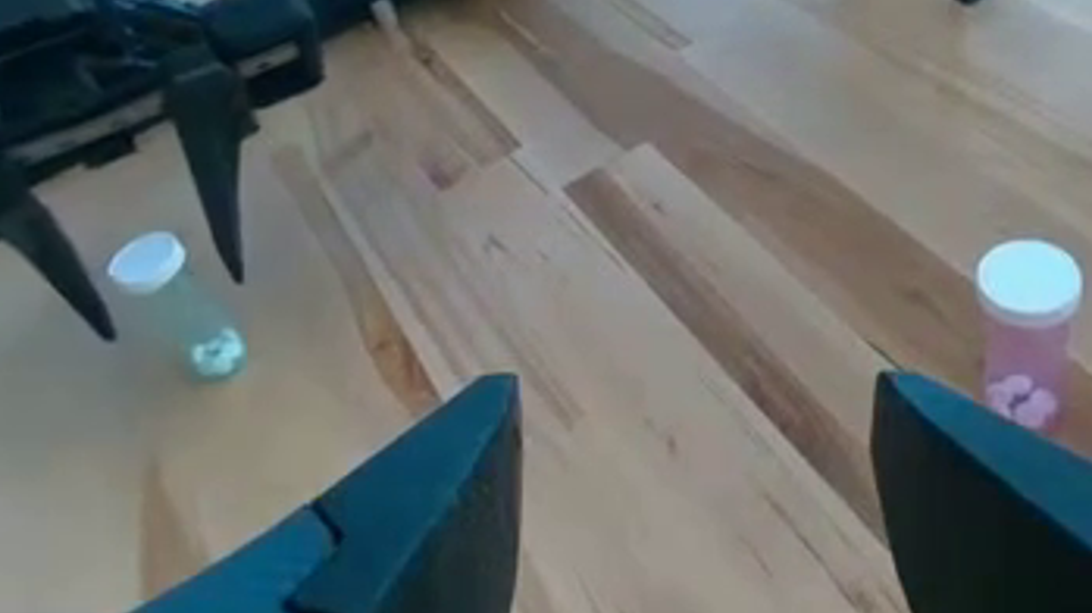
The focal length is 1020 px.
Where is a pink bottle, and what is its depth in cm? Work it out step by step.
Pixel: (1030, 283)
Edge pixels: (987, 336), (1068, 336)
Size in pixels = 1068 - 987 = 81 px
Actual size: about 2.1 cm
Distance = focal length * actual size / size in pixels = 1020 * 2.1 / 81 = 26.4 cm
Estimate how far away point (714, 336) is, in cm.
36.2
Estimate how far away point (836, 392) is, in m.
0.333
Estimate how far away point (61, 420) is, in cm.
41.0
